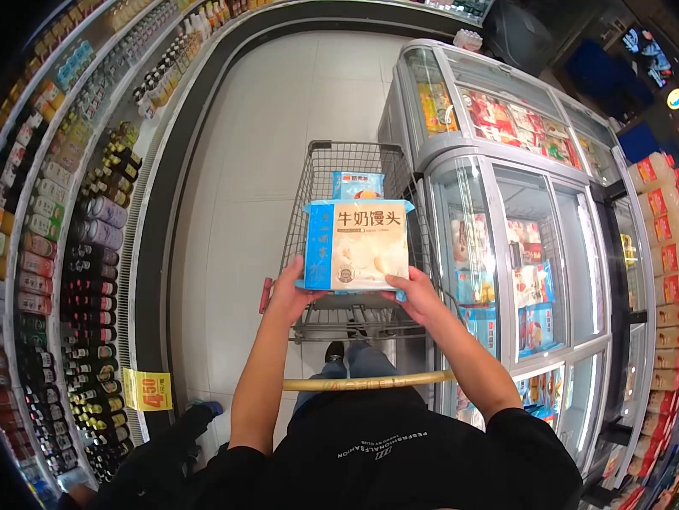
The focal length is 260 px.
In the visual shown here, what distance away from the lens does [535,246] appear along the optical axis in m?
1.070

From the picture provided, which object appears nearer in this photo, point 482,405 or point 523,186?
point 482,405

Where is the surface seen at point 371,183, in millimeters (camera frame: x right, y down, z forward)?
(138, -312, 1104)

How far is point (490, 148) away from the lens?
30.96 inches

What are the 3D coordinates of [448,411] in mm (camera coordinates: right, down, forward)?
(367, 539, 719)

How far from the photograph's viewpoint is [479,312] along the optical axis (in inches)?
34.90

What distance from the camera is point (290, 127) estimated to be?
1.752 m

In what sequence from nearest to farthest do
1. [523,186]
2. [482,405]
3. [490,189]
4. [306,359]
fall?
[482,405] < [490,189] < [523,186] < [306,359]

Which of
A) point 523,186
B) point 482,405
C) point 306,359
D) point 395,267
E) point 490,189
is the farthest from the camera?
point 306,359

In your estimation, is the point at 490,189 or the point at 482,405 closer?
the point at 482,405

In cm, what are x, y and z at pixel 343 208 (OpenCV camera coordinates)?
(0.8, -10.5, 58.1)

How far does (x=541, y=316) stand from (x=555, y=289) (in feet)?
0.545

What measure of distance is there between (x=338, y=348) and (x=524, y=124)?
1.732m

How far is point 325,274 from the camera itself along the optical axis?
20.92 inches

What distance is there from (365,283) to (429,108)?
1123 mm

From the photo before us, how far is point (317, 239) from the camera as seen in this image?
56.0 cm

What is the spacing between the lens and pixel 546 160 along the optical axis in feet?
2.473

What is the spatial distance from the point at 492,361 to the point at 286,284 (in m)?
0.408

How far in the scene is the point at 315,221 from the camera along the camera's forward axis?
57.5 centimetres

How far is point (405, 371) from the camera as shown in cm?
119.3

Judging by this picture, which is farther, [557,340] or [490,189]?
[557,340]

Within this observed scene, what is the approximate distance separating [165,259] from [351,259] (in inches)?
51.83

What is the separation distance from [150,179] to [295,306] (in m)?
1.299
